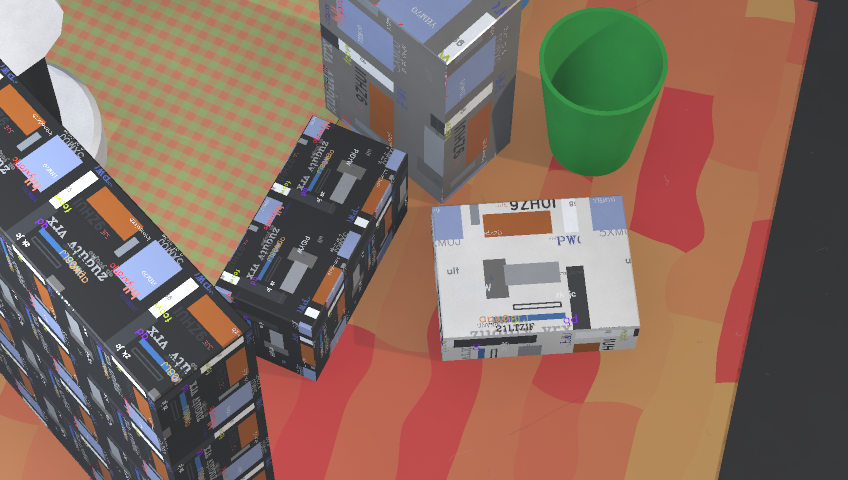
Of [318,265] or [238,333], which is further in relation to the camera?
[318,265]

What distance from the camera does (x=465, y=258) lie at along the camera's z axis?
120.5 cm

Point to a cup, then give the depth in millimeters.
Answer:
[599, 79], 1270 millimeters

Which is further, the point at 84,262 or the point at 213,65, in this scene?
the point at 213,65

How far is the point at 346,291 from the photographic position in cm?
118.5

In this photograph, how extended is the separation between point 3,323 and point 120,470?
0.10 metres

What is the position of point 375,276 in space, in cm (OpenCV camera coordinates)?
(-2.9, 2.2, 123.6)

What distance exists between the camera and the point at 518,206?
122.1 cm

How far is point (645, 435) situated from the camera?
1.19m

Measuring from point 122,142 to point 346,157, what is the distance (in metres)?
0.17

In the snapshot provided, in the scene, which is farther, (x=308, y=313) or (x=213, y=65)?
(x=213, y=65)

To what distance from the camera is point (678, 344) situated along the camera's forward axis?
1216 millimetres

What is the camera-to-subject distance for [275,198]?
1.18 m

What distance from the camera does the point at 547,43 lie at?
3.968 feet

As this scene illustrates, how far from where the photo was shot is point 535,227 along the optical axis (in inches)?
47.83

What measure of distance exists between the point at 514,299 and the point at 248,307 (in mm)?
156

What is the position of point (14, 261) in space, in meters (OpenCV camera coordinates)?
(-0.186, 0.010, 0.930)

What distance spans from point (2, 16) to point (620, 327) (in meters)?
0.39
